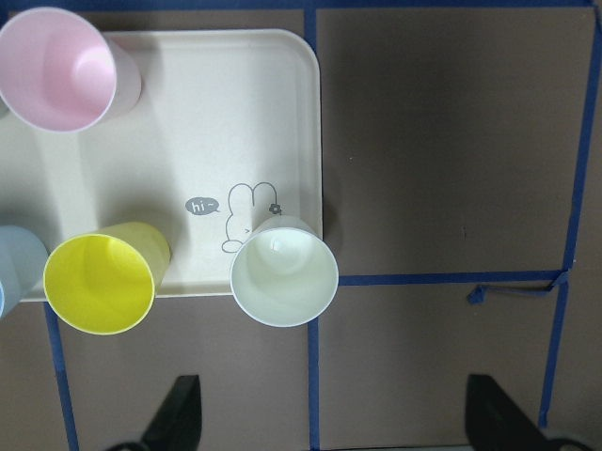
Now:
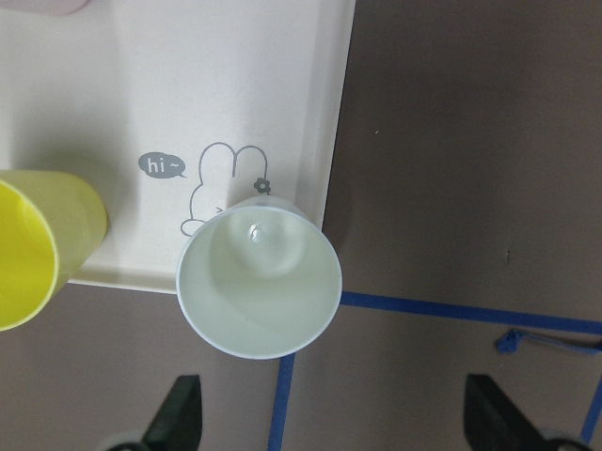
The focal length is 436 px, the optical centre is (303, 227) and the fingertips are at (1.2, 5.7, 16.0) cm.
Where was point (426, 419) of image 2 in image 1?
[424, 361]
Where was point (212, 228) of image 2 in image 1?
[247, 247]
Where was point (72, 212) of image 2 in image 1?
[152, 249]
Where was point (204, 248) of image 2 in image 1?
[244, 261]
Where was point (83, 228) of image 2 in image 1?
[160, 258]
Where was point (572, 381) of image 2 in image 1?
[533, 318]
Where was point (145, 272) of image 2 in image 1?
[201, 283]
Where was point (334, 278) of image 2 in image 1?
[333, 268]
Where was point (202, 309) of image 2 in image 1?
[250, 301]
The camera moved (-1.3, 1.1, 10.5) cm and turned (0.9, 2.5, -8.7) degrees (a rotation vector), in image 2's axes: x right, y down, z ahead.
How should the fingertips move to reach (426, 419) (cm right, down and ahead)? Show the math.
In image 1: (424, 361)
Lens distortion: small
With the camera's turn undone = (424, 361) rotated by (-0.9, -2.5, 8.7) degrees = (382, 382)
Disparity in x = 382 - 426 = -44 px
Pixels from centre = 382 - 303 = 79 px
Depth = (focal length × move right - pixels from centre × move ahead) / disparity = (436 × (-1.3) - 79 × 10.5) / (-44) = (-566.8 - 829.5) / (-44) = -1396.3 / (-44) = 31.7 cm
Right of the camera = (x - centre x) × depth / focal length = (426 - 303) × 31.7 / 436 = 8.9 cm
Down from the camera = (y - centre y) × depth / focal length = (419 - 227) × 31.7 / 436 = 14.0 cm
From the fingertips = (right, down, depth) - fingertips = (8.9, 14.0, 31.7) - (1.2, 5.7, 16.0) = (7.7, 8.3, 15.7) cm
Between the fingers? no
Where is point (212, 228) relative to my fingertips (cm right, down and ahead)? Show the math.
In image 1: (247, 247)
Lens distortion: small, but there's too little parallax to triangulate reliably
Estimated depth ≈ 22.6 cm
Right of the camera = (x - centre x) × depth / focal length = (212 - 303) × 22.6 / 436 = -4.7 cm
Down from the camera = (y - centre y) × depth / focal length = (228 - 227) × 22.6 / 436 = 0.1 cm
From the fingertips = (right, down, depth) - fingertips = (-4.7, 0.1, 22.6) - (1.2, 5.7, 16.0) = (-5.9, -5.6, 6.6) cm
Between the fingers? no
